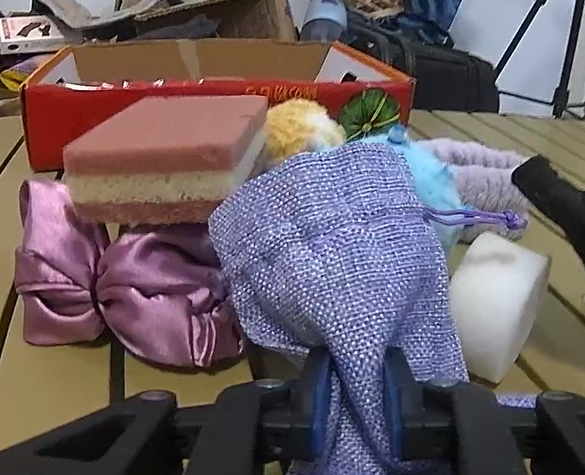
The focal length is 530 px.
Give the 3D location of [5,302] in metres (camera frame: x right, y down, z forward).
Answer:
(-0.152, 0.034, 0.247)

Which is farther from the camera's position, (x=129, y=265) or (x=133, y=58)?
(x=133, y=58)

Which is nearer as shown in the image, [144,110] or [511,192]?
[144,110]

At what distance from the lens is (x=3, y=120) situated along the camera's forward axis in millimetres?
539

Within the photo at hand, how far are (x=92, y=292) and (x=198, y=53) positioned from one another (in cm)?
46.0

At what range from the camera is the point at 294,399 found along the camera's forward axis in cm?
10.4

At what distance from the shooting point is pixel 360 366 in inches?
5.41

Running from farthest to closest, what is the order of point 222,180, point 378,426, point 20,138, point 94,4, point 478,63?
point 94,4 → point 478,63 → point 20,138 → point 222,180 → point 378,426

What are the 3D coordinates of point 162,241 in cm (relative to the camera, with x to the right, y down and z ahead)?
(-5.2, 0.2, 20.8)

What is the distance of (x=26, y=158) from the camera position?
0.43 meters

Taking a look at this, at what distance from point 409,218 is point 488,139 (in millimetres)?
444

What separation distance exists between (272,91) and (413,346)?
0.30 meters

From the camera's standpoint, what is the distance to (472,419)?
0.08 metres

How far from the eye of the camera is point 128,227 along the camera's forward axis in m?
0.21

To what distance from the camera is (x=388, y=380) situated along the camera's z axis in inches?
4.66

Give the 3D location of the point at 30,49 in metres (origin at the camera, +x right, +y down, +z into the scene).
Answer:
(-0.396, -0.273, 0.680)

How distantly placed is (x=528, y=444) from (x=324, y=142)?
21.4 centimetres

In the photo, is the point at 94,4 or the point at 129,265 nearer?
the point at 129,265

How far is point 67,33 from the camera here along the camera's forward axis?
2.282ft

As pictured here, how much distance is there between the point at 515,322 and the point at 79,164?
179mm

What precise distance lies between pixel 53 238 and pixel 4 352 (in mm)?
62

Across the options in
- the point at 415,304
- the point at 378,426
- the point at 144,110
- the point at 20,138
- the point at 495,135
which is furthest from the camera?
the point at 495,135

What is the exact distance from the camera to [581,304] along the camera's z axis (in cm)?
27.0
